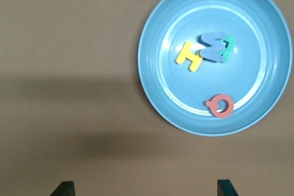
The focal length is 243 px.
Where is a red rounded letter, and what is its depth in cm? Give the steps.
Location: (220, 105)
Opposite edges: (214, 95), (227, 116)
Size in pixels = √((227 - 214)² + (116 - 95)²) = 25 px
Real size ≈ 3.3 cm
Distance = focal length × real size / size in pixels = 243 × 3.3 / 25 = 32.1 cm
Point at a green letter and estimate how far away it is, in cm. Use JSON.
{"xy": [228, 48], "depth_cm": 31.5}
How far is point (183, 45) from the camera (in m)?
0.313
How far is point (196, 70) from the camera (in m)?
0.318
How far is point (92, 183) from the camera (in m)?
0.333
